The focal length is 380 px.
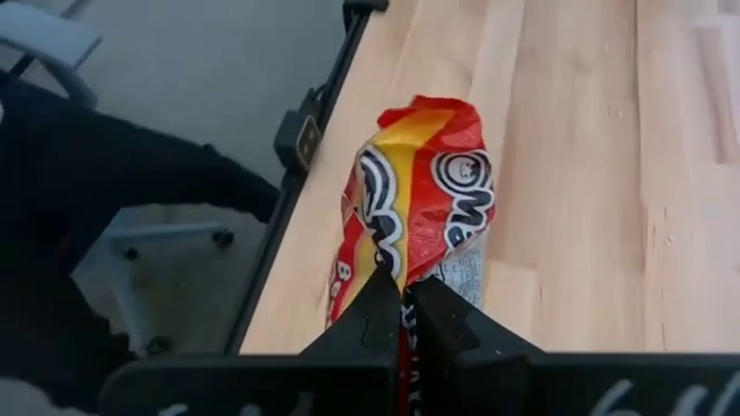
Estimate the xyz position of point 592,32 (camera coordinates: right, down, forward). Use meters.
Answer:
(0.281, -0.222, 0.466)

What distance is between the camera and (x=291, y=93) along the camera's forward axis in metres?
1.509

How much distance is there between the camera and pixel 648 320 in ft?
1.051

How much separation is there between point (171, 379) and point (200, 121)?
1.625 meters

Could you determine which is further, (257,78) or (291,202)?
(257,78)

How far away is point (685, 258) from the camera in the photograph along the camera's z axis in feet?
1.117

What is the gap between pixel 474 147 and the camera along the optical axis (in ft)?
0.329

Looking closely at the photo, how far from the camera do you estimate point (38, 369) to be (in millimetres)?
576

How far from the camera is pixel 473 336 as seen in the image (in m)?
0.063

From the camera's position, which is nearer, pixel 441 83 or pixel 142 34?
pixel 441 83

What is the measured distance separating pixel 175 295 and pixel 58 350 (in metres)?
0.633

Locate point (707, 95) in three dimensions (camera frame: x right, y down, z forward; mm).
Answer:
(378, -128, 415)

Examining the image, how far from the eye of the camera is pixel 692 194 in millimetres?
366

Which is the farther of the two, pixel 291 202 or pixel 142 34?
pixel 142 34

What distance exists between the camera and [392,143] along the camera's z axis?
0.100 m

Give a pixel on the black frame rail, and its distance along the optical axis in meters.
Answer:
[308, 132], 0.370 meters

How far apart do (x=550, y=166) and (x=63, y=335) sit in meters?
0.747

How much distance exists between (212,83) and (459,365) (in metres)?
1.733
